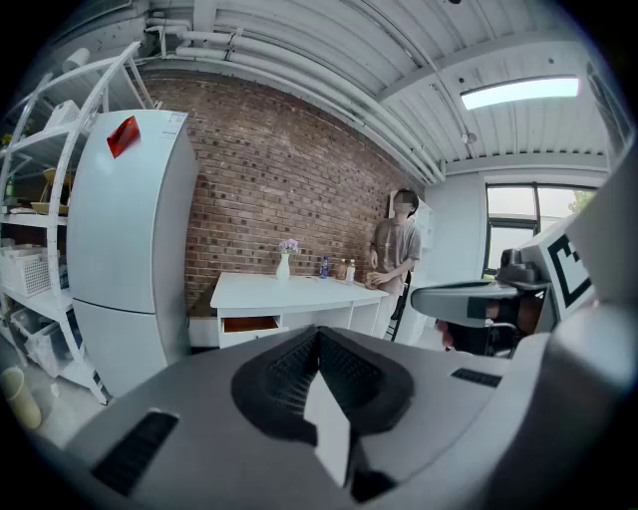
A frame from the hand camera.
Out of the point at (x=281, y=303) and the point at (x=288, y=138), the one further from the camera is the point at (x=288, y=138).
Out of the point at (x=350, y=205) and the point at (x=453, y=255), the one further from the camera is the point at (x=453, y=255).
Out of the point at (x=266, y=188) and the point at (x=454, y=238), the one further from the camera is the point at (x=454, y=238).
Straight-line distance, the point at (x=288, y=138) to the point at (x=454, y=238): 2.67 meters.
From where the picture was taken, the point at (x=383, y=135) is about 1.52 meters away.
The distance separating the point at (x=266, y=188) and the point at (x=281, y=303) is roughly 0.92 meters.
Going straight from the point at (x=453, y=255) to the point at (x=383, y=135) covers 2.04 meters.
